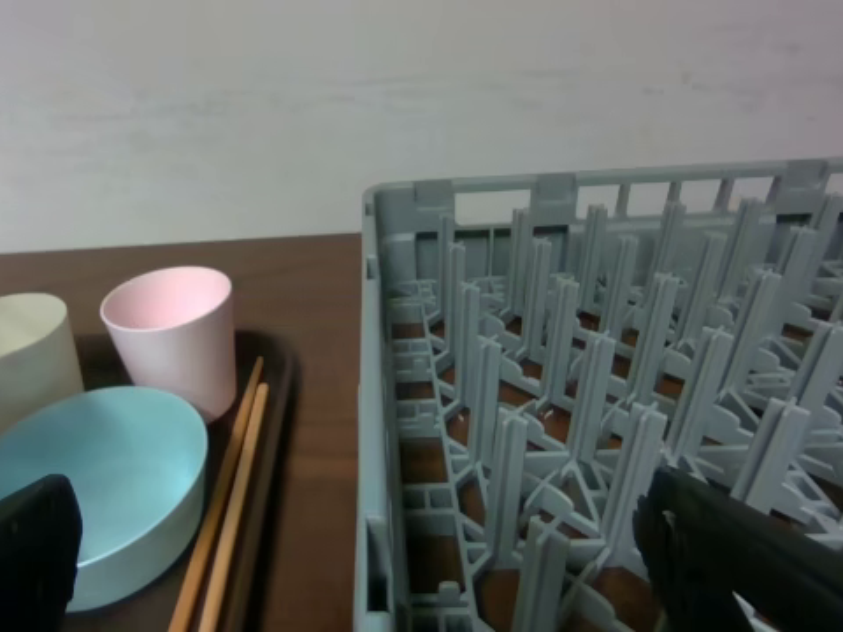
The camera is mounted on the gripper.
Operator: Would the pink cup be on the left or right hand side of a person facing the camera head-on?
A. left
B. right
Robot: B
Operator: If someone blew on the light-blue bowl located at (x=118, y=438) from the side facing away from the middle of the photo, which way would it drift in the image, right or left?
A. left
B. right
Robot: B
Operator: Does moving the pink cup to the image centre require increasing its x-coordinate?
A. yes
B. no
Robot: A
